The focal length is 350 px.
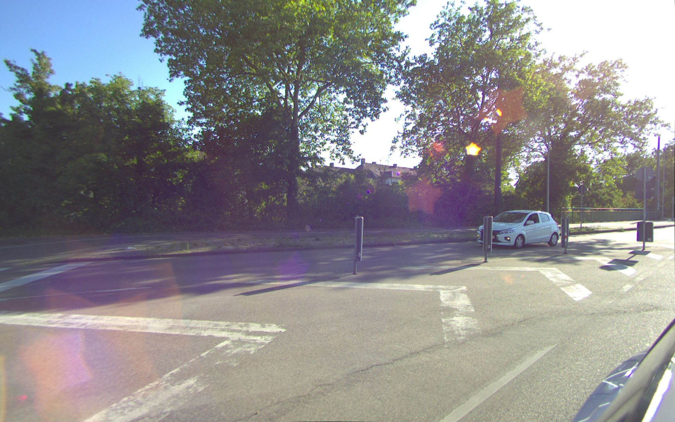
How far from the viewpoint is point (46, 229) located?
15.1 metres

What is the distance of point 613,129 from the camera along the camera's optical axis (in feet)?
83.7

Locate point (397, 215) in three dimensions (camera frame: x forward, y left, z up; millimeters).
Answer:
(22369, -4153, -515)

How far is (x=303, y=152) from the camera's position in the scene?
20647mm

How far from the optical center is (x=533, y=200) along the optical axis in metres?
31.7

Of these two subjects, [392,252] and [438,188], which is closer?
[392,252]

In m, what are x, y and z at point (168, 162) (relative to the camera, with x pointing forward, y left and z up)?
(19.15, 9.02, 2.32)

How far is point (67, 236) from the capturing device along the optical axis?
1415 centimetres

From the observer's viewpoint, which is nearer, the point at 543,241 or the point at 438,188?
the point at 543,241

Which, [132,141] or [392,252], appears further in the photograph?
[132,141]

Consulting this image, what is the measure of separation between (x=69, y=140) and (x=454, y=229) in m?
20.2

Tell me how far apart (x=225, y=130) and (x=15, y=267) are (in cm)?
1253

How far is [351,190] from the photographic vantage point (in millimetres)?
20666

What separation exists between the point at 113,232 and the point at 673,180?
78633 millimetres

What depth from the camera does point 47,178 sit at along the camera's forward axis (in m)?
16.5

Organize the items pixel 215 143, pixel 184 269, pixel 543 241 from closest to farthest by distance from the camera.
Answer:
pixel 184 269
pixel 543 241
pixel 215 143

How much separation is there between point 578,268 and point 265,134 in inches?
558

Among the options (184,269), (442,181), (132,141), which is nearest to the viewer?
(184,269)

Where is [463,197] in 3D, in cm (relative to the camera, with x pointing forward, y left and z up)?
(2409, -901, 62)

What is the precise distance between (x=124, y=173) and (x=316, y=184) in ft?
31.5

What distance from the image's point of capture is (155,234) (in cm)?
1528

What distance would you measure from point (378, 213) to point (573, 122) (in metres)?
21.4

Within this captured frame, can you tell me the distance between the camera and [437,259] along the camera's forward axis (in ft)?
32.9
